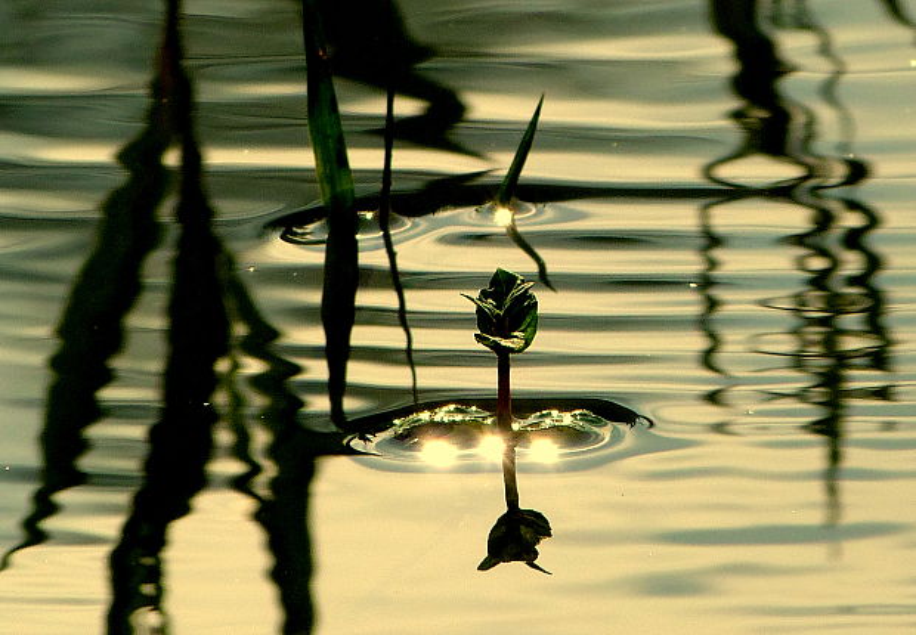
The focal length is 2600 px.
[INFO] which farther the green plant shoot at column 506, row 313 vs the green grass blade at column 519, row 160: green grass blade
[INFO] length of the green grass blade at column 519, row 160 (centimeters): 4.1
